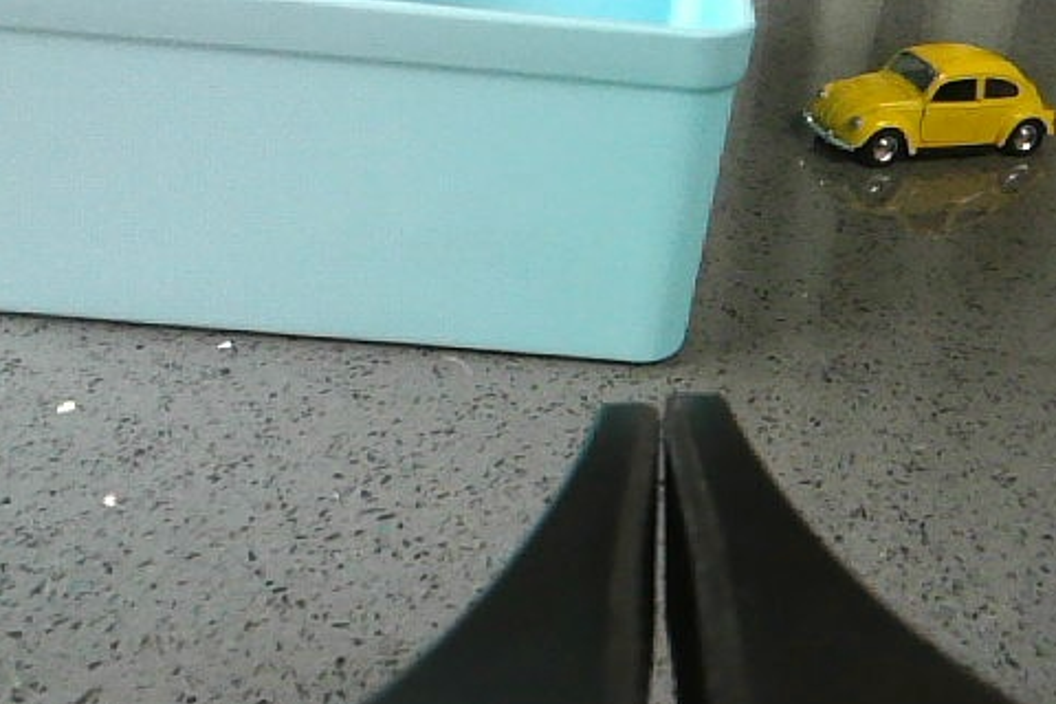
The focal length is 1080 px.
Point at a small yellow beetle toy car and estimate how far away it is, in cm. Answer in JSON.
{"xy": [940, 95], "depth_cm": 44.8}
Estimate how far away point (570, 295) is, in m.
0.292
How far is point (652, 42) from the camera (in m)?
0.252
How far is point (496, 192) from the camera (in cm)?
27.6
